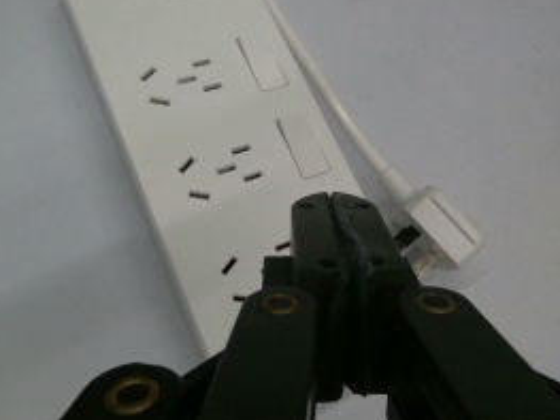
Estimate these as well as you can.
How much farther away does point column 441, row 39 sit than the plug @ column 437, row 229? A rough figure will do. 81 millimetres.
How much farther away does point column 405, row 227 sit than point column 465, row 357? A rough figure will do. 141 millimetres.
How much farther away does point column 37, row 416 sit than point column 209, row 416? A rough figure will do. 113 millimetres.
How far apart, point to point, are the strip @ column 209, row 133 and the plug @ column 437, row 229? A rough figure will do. 102 millimetres.
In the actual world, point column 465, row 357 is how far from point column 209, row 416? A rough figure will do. 35 millimetres.
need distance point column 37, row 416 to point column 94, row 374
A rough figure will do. 23 millimetres.
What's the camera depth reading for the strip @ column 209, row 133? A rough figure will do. 193 millimetres.
